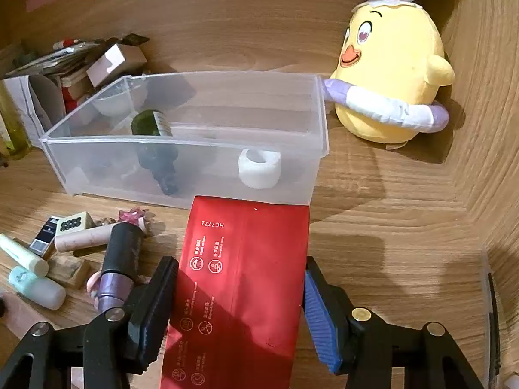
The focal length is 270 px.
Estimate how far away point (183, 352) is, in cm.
9.5
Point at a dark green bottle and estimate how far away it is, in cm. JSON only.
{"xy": [154, 149], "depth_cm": 18.6}
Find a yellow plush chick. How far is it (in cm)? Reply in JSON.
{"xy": [391, 84], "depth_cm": 20.5}
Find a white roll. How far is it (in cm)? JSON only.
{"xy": [260, 168], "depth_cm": 17.7}
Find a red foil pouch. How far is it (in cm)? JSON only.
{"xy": [236, 317], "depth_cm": 10.0}
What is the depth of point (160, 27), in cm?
34.9
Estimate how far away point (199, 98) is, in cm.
31.7
